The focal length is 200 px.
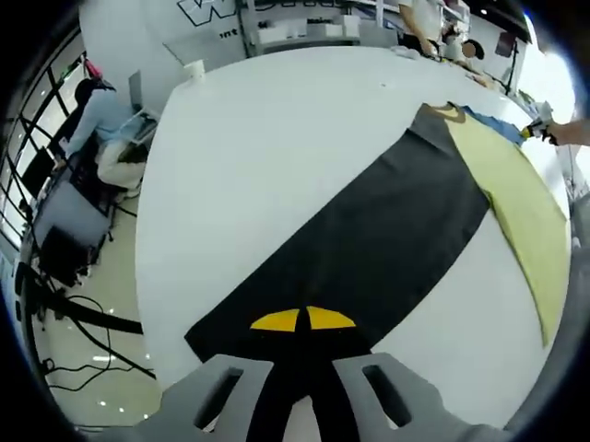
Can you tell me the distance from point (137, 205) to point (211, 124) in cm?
158.9

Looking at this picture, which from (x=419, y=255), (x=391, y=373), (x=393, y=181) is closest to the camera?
(x=391, y=373)

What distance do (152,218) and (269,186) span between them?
148mm

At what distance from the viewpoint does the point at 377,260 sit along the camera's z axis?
13.8 cm

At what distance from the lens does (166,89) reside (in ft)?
4.527

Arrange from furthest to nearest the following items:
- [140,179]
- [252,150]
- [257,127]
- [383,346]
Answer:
[140,179], [257,127], [252,150], [383,346]

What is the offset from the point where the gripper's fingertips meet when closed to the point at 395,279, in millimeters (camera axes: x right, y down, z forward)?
(75, -7, 4)

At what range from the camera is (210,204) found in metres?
0.185

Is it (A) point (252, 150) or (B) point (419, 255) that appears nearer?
(B) point (419, 255)

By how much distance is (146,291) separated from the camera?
0.458ft

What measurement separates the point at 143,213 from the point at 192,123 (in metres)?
0.201

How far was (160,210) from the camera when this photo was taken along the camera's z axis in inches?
7.49

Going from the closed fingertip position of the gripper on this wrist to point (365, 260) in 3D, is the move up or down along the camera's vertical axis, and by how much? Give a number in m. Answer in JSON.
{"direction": "up", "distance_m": 0.021}

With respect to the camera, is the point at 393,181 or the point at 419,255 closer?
the point at 419,255

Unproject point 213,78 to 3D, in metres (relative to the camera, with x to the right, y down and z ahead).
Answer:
(-0.281, -0.472, 0.477)

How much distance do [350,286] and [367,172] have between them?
0.115 m

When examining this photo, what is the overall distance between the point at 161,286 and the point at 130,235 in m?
1.567

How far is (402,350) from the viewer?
10.4cm

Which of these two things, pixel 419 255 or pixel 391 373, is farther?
pixel 419 255

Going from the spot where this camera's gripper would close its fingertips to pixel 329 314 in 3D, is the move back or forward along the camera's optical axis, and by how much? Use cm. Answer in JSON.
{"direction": "back", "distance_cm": 2.7}

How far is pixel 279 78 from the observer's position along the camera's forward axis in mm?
370

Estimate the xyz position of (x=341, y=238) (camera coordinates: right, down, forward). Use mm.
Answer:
(34, 13, 150)

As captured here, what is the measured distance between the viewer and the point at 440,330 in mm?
105

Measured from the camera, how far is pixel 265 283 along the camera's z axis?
13.7 centimetres

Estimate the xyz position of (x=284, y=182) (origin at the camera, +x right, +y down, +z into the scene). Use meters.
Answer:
(-0.014, -0.038, 0.190)

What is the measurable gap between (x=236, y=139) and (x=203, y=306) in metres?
0.209

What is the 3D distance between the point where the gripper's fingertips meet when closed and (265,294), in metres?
0.022
